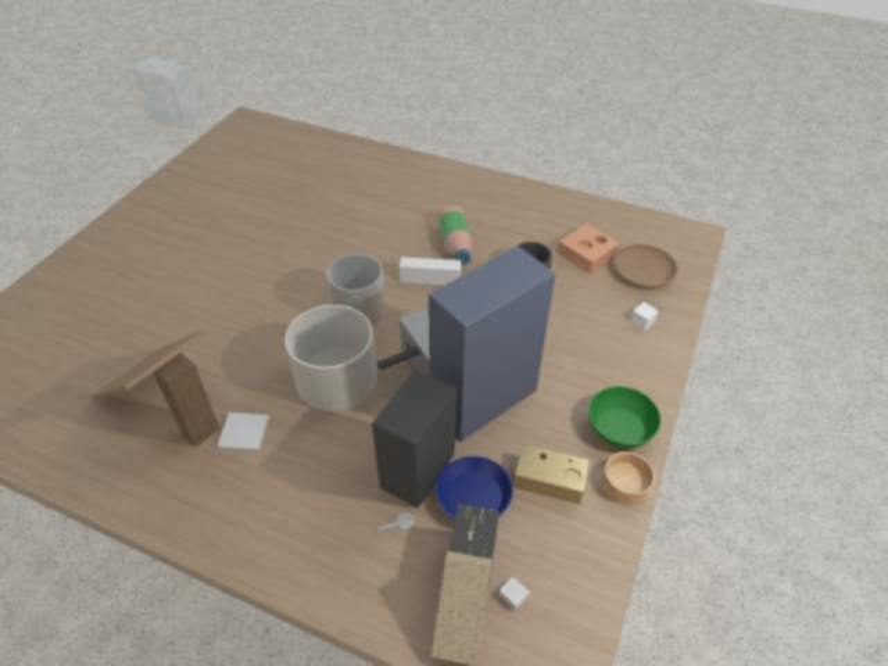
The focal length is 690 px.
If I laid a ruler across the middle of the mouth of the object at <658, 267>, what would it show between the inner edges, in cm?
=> 11.1
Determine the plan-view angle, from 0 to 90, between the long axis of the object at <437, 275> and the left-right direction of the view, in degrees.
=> 5
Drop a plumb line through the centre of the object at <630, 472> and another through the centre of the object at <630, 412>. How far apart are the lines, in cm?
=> 9.9
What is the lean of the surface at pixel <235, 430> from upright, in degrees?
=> 90
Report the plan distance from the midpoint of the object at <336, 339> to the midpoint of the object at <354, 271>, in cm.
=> 15.3
